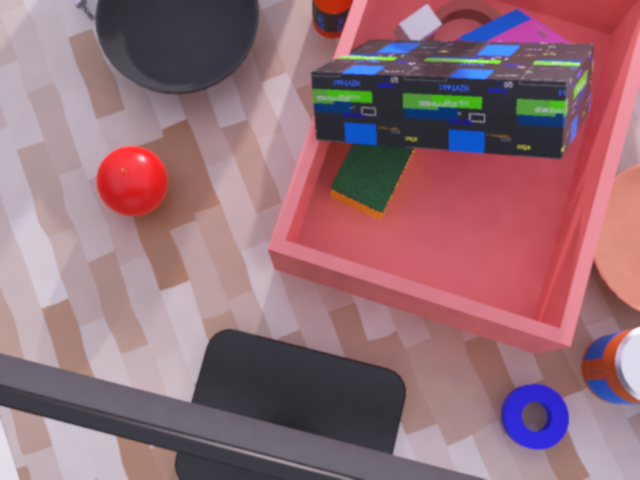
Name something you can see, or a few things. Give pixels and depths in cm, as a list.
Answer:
- bowl [176, 40]: 93.5 cm
- box [456, 96]: 70.0 cm

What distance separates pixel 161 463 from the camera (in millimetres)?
845

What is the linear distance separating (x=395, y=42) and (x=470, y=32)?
11.1 cm

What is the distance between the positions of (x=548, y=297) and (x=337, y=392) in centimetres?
24.3

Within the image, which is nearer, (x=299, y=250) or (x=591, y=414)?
(x=299, y=250)

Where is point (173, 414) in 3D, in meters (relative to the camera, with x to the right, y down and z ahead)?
(-0.087, 0.103, 0.473)

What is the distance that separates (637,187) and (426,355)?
0.301 metres

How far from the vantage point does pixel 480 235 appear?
2.925 feet

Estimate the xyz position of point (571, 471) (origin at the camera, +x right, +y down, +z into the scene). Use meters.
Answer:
(0.265, 0.244, 0.844)

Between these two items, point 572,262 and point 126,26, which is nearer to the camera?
point 572,262

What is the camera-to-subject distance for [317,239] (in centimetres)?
89.0

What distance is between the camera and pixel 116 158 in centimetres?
84.2

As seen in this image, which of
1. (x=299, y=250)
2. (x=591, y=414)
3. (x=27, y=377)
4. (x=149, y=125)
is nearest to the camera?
(x=27, y=377)

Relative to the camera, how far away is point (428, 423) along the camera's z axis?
33.61 inches

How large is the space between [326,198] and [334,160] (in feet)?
0.149

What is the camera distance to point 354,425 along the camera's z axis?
84.3cm

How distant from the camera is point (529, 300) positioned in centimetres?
87.7

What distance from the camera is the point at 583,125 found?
3.010ft
